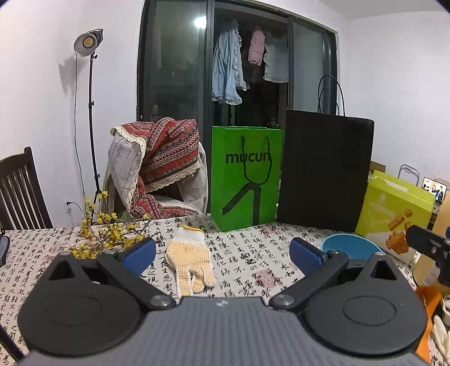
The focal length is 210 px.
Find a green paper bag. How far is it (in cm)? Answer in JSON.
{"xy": [246, 156], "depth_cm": 52.3}
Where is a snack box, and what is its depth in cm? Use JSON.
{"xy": [394, 205], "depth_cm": 41.8}
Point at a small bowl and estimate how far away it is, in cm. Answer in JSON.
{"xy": [357, 247], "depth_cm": 39.8}
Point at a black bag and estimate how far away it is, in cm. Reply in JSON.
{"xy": [327, 154], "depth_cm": 51.5}
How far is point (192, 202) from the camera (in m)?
1.22
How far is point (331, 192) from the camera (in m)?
0.54
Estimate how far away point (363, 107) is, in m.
2.28
